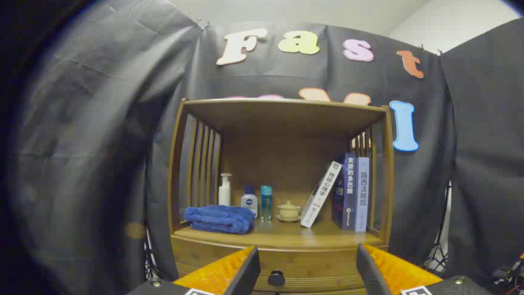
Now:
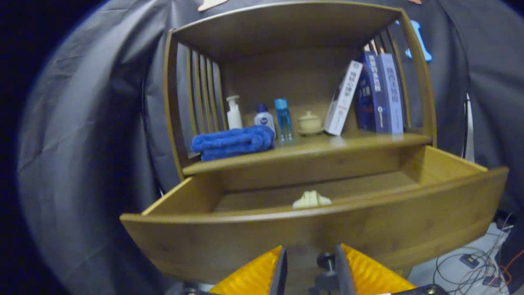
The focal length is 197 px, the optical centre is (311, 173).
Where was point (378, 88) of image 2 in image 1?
[350, 191]
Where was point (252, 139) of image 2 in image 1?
[233, 224]
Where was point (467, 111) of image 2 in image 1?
[447, 196]
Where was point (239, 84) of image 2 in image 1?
[235, 160]
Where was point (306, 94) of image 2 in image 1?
[291, 182]
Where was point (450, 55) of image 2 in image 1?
[438, 140]
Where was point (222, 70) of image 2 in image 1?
[223, 141]
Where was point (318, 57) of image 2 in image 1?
[308, 146]
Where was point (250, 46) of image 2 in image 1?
[250, 128]
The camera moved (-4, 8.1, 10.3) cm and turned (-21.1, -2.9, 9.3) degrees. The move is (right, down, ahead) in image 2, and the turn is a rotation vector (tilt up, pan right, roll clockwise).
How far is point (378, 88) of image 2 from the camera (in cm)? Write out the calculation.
In image 1: (350, 191)
Lens distortion: too large to triangulate
Depth by eye: about 45.7 cm
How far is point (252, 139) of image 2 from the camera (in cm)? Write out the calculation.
In image 1: (233, 224)
Lens distortion: too large to triangulate
Depth by eye: about 39.1 cm
